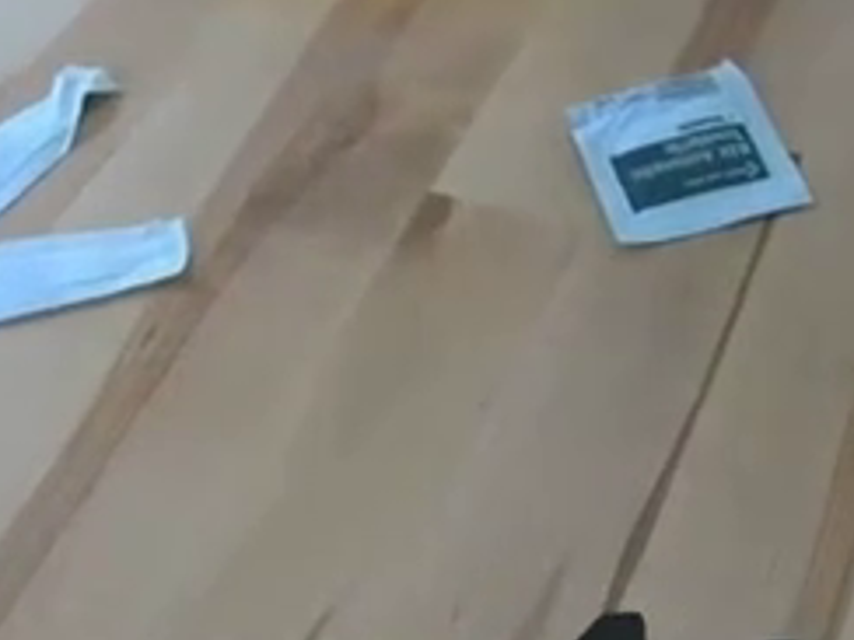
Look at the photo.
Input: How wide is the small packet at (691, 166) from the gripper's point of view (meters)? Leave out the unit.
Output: 0.050
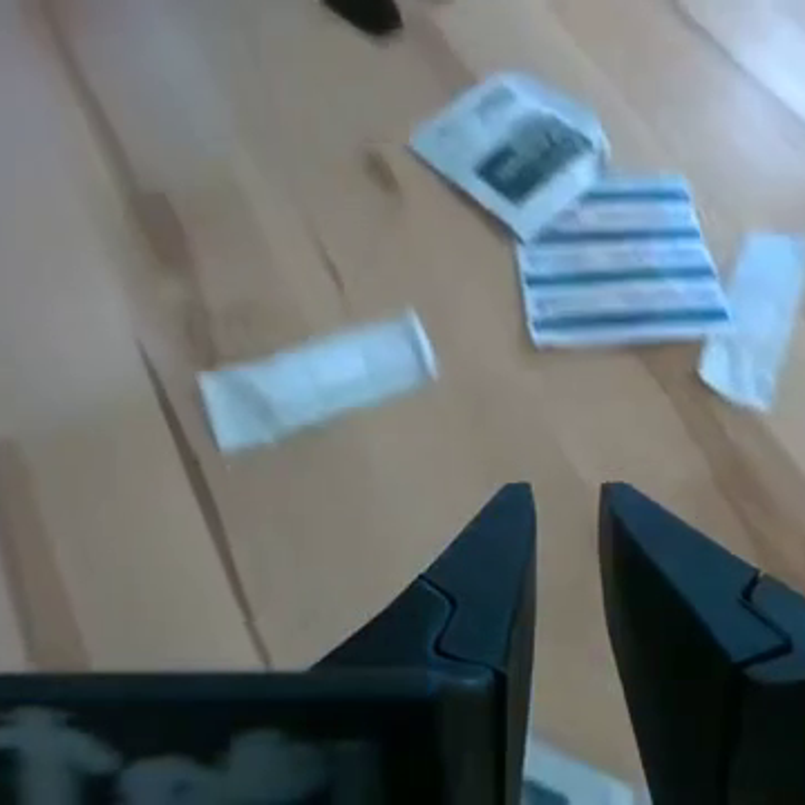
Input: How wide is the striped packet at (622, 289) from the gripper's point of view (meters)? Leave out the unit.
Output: 0.060
